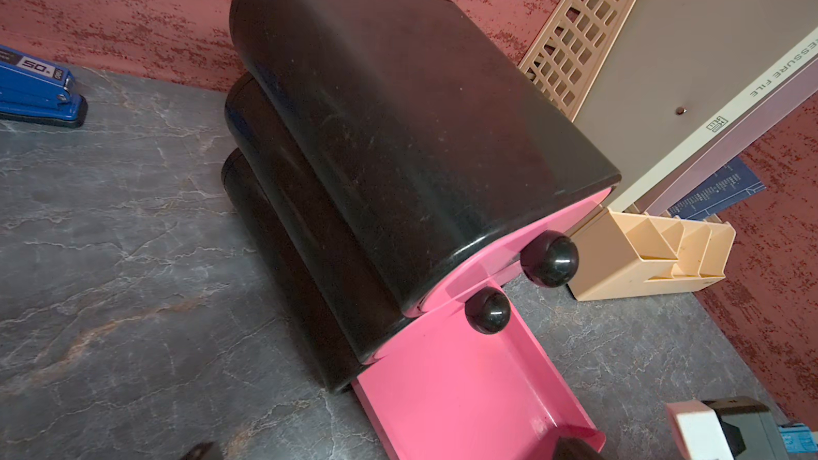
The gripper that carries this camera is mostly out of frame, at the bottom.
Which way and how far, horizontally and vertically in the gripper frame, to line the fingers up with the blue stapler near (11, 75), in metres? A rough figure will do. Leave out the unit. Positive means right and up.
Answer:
-0.28, 0.09
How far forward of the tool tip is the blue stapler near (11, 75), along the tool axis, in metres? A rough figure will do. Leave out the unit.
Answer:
0.23
